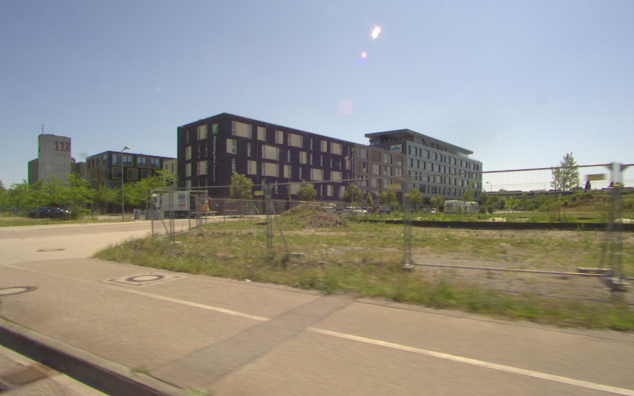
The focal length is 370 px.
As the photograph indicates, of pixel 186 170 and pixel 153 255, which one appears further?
pixel 186 170

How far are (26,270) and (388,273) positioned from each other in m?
7.67

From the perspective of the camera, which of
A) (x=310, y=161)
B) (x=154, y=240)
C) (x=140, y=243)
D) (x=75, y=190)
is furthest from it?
(x=310, y=161)

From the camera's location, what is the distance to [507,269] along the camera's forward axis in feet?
25.8

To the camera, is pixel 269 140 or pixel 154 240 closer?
pixel 154 240

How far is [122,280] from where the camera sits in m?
6.68

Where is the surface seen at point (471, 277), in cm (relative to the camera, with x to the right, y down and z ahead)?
(298, 148, 708)

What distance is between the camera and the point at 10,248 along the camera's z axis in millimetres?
11679

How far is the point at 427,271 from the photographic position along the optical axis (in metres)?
8.00

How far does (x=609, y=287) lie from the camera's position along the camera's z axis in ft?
20.1

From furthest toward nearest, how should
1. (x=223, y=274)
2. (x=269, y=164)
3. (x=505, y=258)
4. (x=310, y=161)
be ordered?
(x=310, y=161)
(x=269, y=164)
(x=505, y=258)
(x=223, y=274)

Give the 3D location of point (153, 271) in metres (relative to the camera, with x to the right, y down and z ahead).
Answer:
(-3.47, 1.50, 7.61)

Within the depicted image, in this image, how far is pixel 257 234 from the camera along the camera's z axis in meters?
16.9

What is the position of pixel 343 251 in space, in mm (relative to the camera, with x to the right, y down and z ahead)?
(792, 1584, 11166)

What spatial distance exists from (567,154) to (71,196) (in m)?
54.0

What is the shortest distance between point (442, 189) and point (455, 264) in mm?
2127

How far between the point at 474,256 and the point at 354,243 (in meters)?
5.86

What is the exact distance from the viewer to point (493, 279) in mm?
6922

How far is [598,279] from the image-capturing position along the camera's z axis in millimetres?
6936

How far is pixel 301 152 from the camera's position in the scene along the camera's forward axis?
241 feet

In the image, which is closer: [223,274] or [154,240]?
[223,274]

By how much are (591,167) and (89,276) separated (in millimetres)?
9420

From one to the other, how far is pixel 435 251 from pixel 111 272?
9083mm
